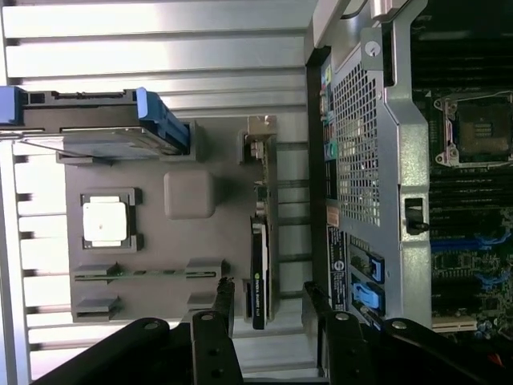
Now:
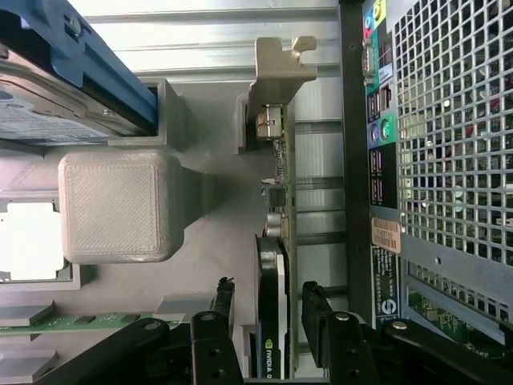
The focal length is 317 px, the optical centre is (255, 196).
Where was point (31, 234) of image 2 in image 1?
[106, 216]
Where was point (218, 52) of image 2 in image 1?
[225, 95]
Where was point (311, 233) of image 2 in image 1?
[289, 217]
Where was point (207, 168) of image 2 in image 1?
[220, 174]
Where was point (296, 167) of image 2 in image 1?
[278, 173]
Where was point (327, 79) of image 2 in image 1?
[299, 113]
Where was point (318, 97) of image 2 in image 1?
[293, 125]
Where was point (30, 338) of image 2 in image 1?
[107, 282]
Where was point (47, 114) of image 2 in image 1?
[136, 147]
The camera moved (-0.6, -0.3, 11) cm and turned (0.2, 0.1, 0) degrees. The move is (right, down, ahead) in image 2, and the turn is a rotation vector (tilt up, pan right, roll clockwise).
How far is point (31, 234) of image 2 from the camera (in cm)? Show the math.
In image 1: (106, 216)
Lens distortion: small
Corrected for the turn = (106, 216) rotated by (-0.2, -0.1, 0) degrees = (105, 217)
Parallax in x = 105 − 31 = 74 px
Pixels from centre = 105 − 255 = -150 px
Depth = (focal length × move right − pixels from centre × move ahead) ÷ parallax = (317 × (-0.6) − (-150) × 11) ÷ 74 = (-190.2 − (-1650)) ÷ 74 = 1459.8 ÷ 74 = 19.7 cm
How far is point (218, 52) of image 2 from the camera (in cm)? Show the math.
In image 1: (225, 95)
Lens distortion: small
Corrected for the turn = (225, 95) rotated by (-0.2, -0.1, 0) degrees = (224, 96)
Parallax in y = 96 − 52 = 44 px
Pixels from centre = 96 − 196 = -100 px
Depth = (focal length × move down − pixels from centre × move ahead) ÷ parallax = (317 × (-0.3) − (-100) × 11) ÷ 44 = (-95.1 − (-1100)) ÷ 44 = 1004.9 ÷ 44 = 22.8 cm
